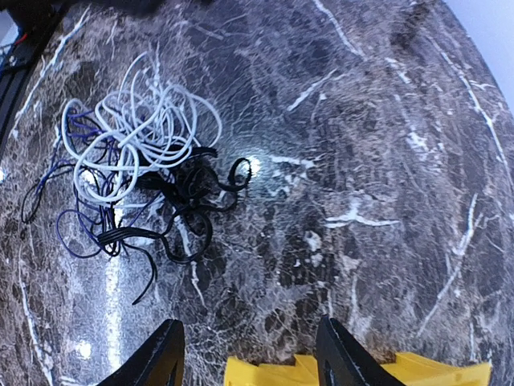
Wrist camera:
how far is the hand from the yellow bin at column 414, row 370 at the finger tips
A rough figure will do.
About 15 centimeters.

